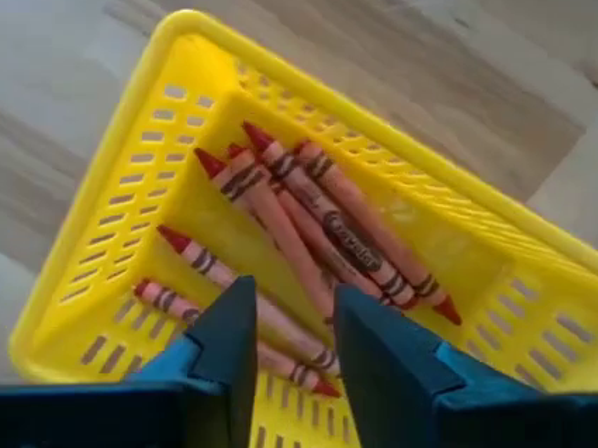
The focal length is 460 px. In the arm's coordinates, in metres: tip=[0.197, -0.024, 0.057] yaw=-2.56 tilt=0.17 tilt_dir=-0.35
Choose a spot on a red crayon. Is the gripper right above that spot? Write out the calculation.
Red crayon: at (365, 257)
Spot straight below the gripper: (309, 236)
Error right in the image: about 0.021 m
Error up in the image: about -0.007 m
Image right, in the arm's axes = (cos(yaw), sin(yaw)) = (cos(-2.56), sin(-2.56)) = (-0.836, -0.549)
Image up, in the arm's axes = (-sin(yaw), cos(yaw)) = (0.549, -0.836)
Move = error right * image right + error up * image up = 0.021 * (-0.836, -0.549) + (-0.007) * (0.549, -0.836) = (-0.021, -0.006) m
Target = tip + move = (0.197, -0.024) + (-0.021, -0.006) = (0.176, -0.030) m
Length of the move = sqrt((-0.021)^2 + (-0.006)^2) = 0.022 m
Lined up (within 0.02 m)? 0.022 >= 0.02, so no
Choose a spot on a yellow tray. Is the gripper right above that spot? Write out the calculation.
Yellow tray: at (569, 320)
Spot straight below the gripper: (309, 236)
Error right in the image: about 0.081 m
Error up in the image: about -0.019 m
Image right, in the arm's axes = (cos(yaw), sin(yaw)) = (cos(-2.56), sin(-2.56)) = (-0.836, -0.549)
Image up, in the arm's axes = (-sin(yaw), cos(yaw)) = (0.549, -0.836)
Move = error right * image right + error up * image up = 0.081 * (-0.836, -0.549) + (-0.019) * (0.549, -0.836) = (-0.078, -0.029) m
Target = tip + move = (0.197, -0.024) + (-0.078, -0.029) = (0.119, -0.053) m
Length of the move = sqrt((-0.078)^2 + (-0.029)^2) = 0.083 m
Lined up (within 0.02 m)? 0.083 >= 0.02, so no
